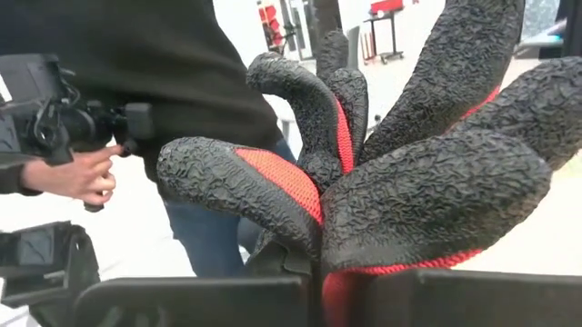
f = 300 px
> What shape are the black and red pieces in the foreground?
They are long and finger-like with rounded tips, spreading outward.
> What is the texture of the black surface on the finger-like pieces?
Crinkled and wrinkly
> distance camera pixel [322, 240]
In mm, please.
72
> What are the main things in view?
Black and red glove-like fingers, a person, handheld black devices
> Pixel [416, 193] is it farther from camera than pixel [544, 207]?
no
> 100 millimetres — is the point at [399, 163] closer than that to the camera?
yes
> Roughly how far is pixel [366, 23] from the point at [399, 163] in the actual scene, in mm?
6492
